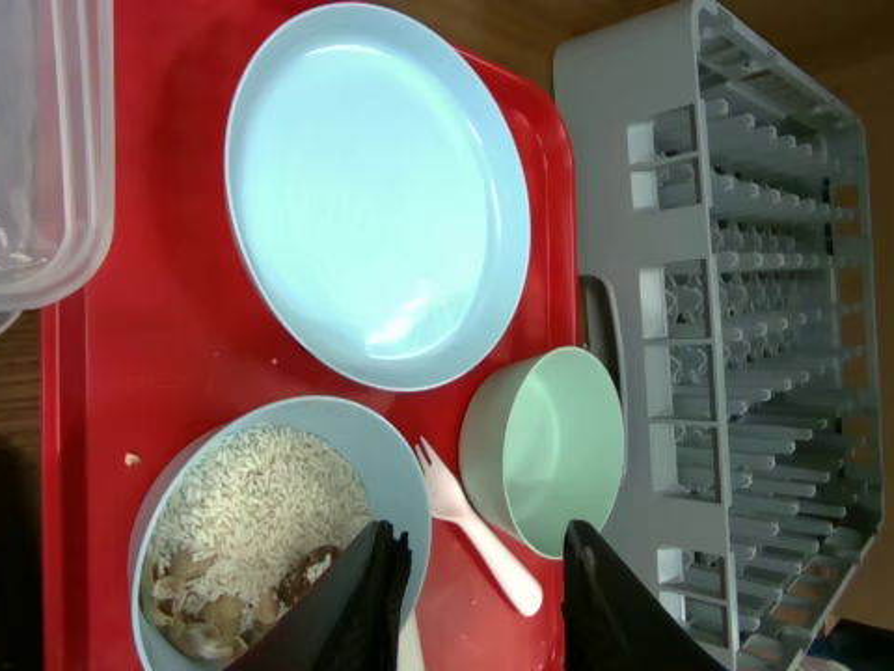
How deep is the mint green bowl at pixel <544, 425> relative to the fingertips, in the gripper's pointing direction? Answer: about 26.0 cm
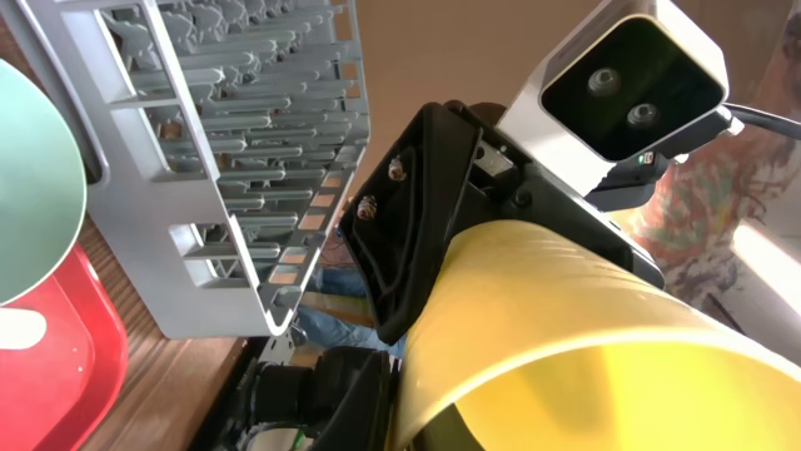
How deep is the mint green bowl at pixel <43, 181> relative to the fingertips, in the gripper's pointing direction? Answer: about 13.7 cm
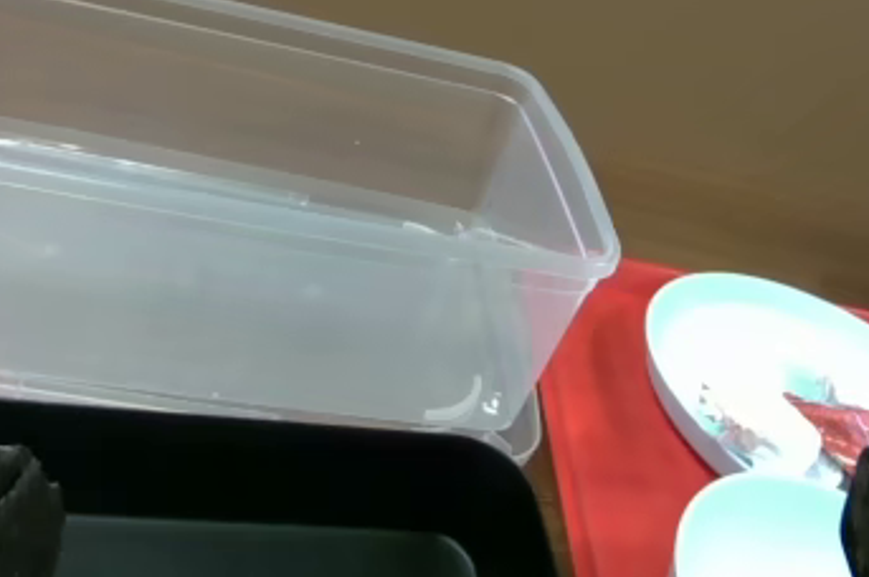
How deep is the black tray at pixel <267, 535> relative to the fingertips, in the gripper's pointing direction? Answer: about 12.6 cm
